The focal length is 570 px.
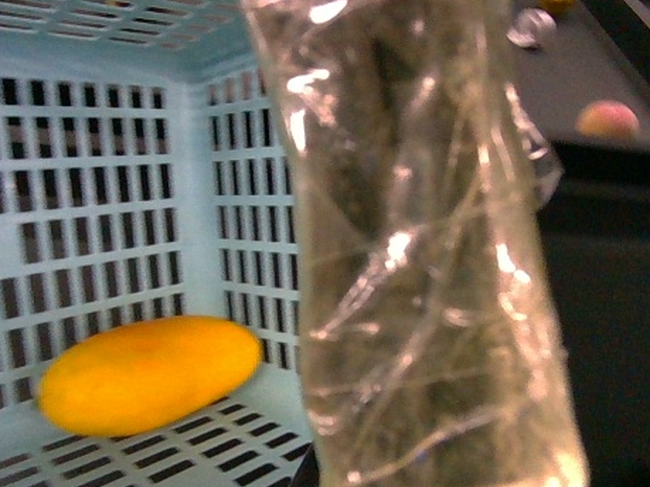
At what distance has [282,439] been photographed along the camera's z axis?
0.29 meters

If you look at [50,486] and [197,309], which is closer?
[50,486]

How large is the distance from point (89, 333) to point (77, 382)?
5.5 centimetres

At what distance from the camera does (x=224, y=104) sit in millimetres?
335

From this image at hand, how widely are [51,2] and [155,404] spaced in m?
0.20

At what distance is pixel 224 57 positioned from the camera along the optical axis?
317mm

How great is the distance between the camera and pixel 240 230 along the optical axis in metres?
0.34

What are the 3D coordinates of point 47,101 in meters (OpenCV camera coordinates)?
(-0.148, -0.077, 0.299)

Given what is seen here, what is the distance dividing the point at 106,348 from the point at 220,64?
0.561 ft

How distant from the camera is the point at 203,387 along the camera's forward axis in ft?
1.00

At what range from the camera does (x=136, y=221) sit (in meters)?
0.34

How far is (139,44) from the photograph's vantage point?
0.988 ft

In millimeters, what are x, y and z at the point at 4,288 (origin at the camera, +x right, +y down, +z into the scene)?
(-175, 24, 303)

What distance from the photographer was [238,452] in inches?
10.99

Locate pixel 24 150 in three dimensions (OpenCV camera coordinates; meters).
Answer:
(-0.163, -0.051, 0.304)

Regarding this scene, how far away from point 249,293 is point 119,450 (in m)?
0.11

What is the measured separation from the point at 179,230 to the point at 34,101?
10.7 cm

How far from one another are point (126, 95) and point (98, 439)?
19.3 centimetres

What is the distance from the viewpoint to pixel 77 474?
265 mm
